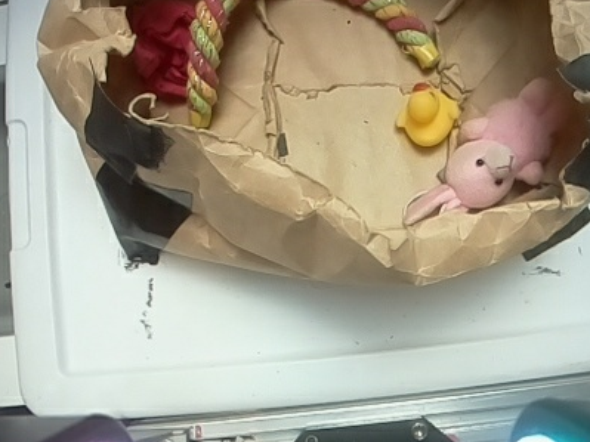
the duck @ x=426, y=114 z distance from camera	285 millimeters
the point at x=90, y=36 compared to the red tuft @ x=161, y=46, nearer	The point at x=90, y=36
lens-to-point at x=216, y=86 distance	296 millimeters
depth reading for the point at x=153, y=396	290 millimeters
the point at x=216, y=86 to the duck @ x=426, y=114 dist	124 millimeters
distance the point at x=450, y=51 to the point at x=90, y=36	212 millimeters
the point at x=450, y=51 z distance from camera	314 millimeters
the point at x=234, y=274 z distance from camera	302 millimeters
